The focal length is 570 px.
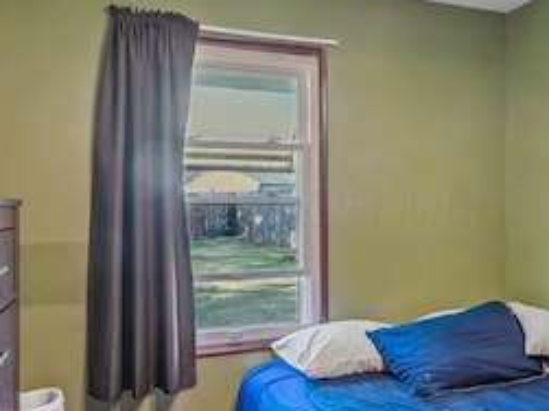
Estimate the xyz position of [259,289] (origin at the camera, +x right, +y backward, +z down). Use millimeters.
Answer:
(-54, -2945, 430)

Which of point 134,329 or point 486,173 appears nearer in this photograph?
point 134,329

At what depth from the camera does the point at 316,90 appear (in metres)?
2.91

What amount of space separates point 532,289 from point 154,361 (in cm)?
198

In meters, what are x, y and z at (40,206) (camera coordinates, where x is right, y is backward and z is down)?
(-0.95, -2.57, 0.00)

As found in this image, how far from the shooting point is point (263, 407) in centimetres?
228

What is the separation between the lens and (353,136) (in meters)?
2.92

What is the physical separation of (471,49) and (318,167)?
3.82 feet

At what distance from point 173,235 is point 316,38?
1196 millimetres

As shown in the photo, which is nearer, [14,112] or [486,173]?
[14,112]

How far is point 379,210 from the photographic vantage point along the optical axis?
2.95 metres

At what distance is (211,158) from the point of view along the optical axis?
286cm

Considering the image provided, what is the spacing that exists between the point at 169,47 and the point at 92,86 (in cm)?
37

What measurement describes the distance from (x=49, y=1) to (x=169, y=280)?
1291 millimetres

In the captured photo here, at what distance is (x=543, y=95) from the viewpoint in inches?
113

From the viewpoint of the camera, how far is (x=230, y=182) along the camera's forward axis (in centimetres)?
289

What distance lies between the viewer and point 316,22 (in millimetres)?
2857

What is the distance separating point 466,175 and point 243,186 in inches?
49.5

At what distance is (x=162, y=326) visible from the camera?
256 cm

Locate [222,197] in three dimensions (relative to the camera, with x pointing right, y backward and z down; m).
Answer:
(-0.23, -2.87, -0.04)
